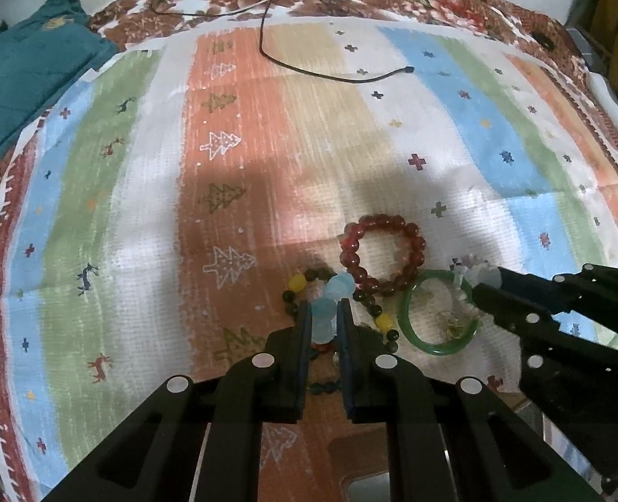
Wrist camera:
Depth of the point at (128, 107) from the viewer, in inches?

Around 10.7 inches

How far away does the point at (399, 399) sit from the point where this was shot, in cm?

Around 6.0 centimeters

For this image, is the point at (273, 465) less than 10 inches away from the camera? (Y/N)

Y

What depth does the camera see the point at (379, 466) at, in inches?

Around 6.0 inches

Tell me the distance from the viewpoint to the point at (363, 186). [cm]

Around 23.8 centimeters

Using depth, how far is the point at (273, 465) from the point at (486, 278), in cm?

Around 18.8 centimeters

